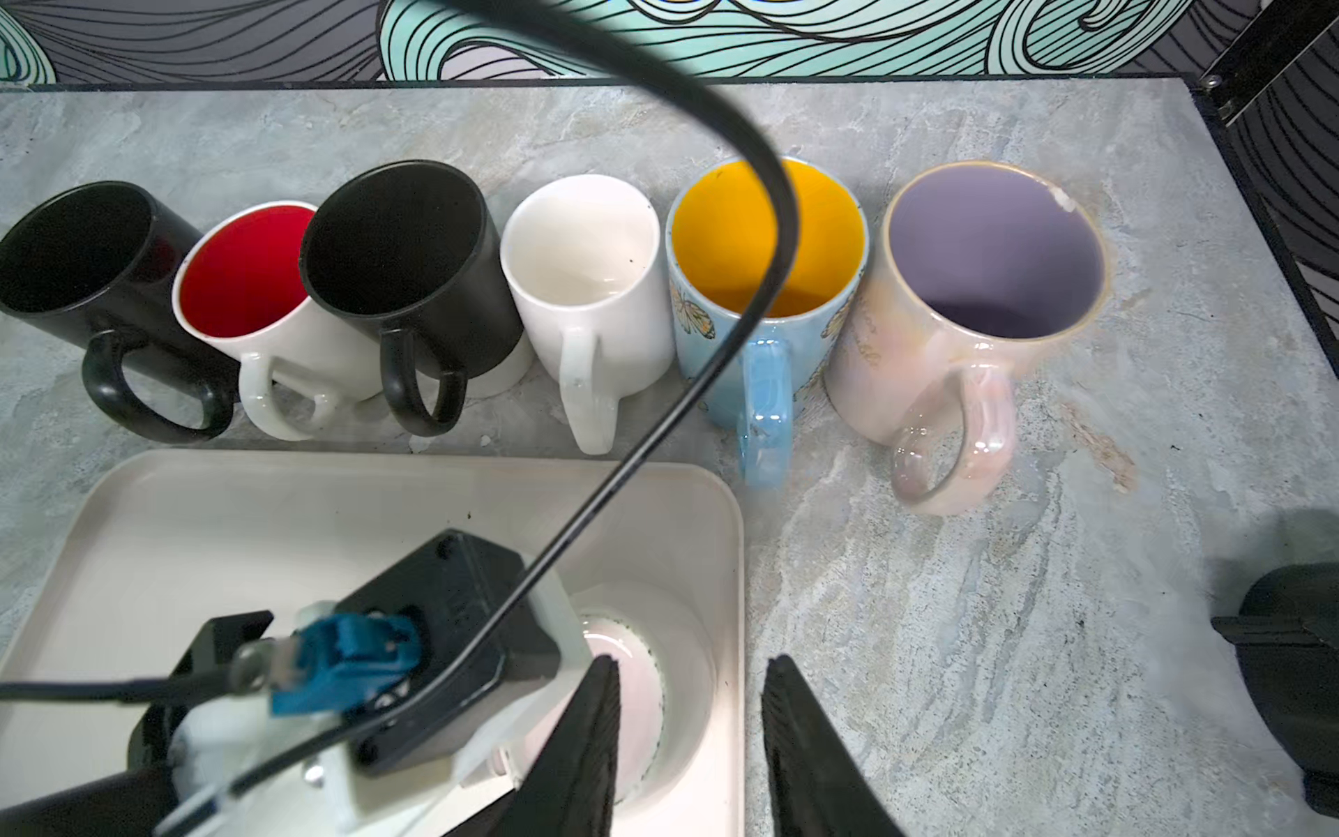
To swap the places of the black mug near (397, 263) and the handle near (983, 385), which way in the image must the black mug move, left or right?
[A] left
[B] right
-> B
Would swinging the camera right bring the black mug closer to the middle of the image?
[A] no
[B] yes
-> A
If this were one lens of a stereo pair, which would show the larger disparity between left and right images: the handle or the black mug?
[A] the black mug
[B] the handle
-> B
